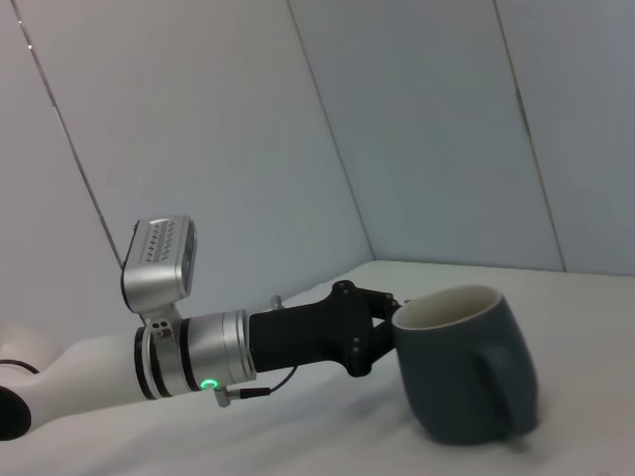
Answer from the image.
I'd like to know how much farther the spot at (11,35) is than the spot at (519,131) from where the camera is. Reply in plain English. 163 mm farther.
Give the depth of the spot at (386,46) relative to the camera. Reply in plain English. About 797 mm from the camera.
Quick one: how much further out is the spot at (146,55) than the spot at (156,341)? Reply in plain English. About 415 mm further away.
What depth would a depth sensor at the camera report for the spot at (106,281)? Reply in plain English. It's about 873 mm away.
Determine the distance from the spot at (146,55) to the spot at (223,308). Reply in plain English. Around 377 mm, point to point.
